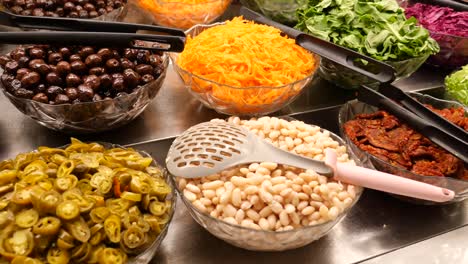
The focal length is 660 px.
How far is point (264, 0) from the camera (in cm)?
118.2
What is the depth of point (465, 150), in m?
0.81
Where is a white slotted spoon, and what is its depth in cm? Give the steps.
Pixel: (252, 148)
Endpoints: (172, 144), (454, 194)
Size in pixels = √((454 - 172)² + (194 - 144)²) = 286 px
Actual size ≈ 33.9 cm
Distance from the camera = focal length × actual size / size in pixels = 660 × 33.9 / 286 = 78.2 cm
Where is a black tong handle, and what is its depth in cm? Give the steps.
Pixel: (82, 25)
Endpoints: (0, 13), (184, 33)
Size in pixels = √((184 - 0)² + (33 - 13)²) = 185 px
Actual size ≈ 24.1 cm
Distance from the camera = focal length × actual size / size in pixels = 660 × 24.1 / 185 = 86.0 cm
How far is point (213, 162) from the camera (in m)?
0.77
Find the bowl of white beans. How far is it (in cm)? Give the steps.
Pixel: (272, 191)
Endpoints: (192, 215), (358, 163)
Size in pixels = √((358 - 192)² + (215 - 163)²) = 174 px
Actual size ≈ 19.7 cm
Distance from the camera = focal length × actual size / size in pixels = 660 × 19.7 / 174 = 74.7 cm
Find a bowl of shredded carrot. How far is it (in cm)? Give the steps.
Pixel: (244, 67)
Endpoints: (172, 59), (314, 75)
Size in pixels = √((314 - 172)² + (75 - 59)²) = 143 px
Actual size ≈ 20.2 cm
Distance from the camera = focal length × actual size / size in pixels = 660 × 20.2 / 143 = 93.2 cm
